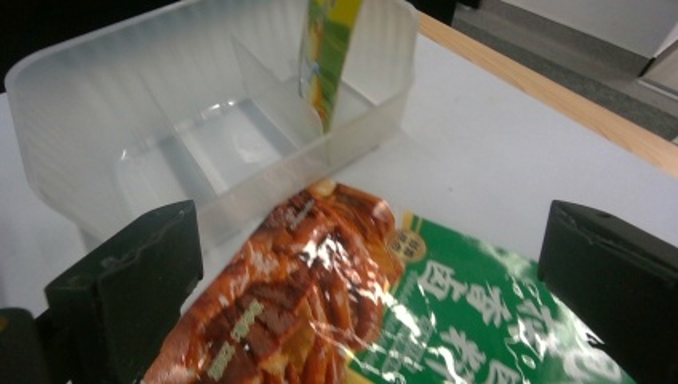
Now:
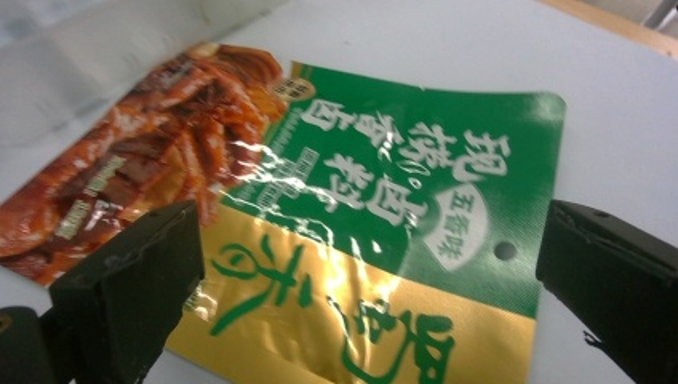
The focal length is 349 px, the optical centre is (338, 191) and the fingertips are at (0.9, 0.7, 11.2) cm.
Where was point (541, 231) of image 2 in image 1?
out of view
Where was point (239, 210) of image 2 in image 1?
[365, 378]
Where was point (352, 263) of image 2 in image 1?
out of view
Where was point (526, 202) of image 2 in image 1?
out of view
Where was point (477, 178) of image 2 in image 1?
[588, 377]
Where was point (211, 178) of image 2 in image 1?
[339, 339]
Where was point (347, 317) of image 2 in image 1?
out of view
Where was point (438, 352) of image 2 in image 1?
out of view
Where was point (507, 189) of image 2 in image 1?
out of view
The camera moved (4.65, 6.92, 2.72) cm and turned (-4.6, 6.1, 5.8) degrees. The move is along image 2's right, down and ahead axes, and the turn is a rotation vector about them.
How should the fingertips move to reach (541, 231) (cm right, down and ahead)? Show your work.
Same point in image 1: out of view, so can't triangulate
Depth ≈ 14.1 cm
Right of the camera = (x - centre x) · depth / focal length = (541 - 338) · 14.1 / 349 = 8.2 cm
Down from the camera = (y - centre y) · depth / focal length = (231 - 191) · 14.1 / 349 = 1.6 cm
Offset = (right, down, depth) - fingertips = (8.2, 1.6, 14.1) - (0.9, 0.7, 11.2) = (7.3, 0.9, 2.9) cm
Between the fingers? no
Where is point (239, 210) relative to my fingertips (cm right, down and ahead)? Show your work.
Same point in image 1: (365, 378)
Lens distortion: small
Without the rotation = (365, 378) rotated by (4.6, -6.1, -5.8) degrees = (344, 341)
Disparity in y = 341 - 210 = 131 px
Pixels from centre = 341 - 191 = 150 px
Depth = (focal length · move down - pixels from centre · move ahead) / disparity = (349 · 6.92 - 150 · 2.72) / 131 = (2415.08 - 408) / 131 = 2007.08 / 131 = 15.3 cm
Right of the camera = (x - centre x) · depth / focal length = (239 - 338) · 15.3 / 349 = -4.3 cm
Down from the camera = (y - centre y) · depth / focal length = (210 - 191) · 15.3 / 349 = 0.8 cm
Offset = (right, down, depth) - fingertips = (-4.3, 0.8, 15.3) - (0.9, 0.7, 11.2) = (-5.2, 0.1, 4.1) cm
Between the fingers? no
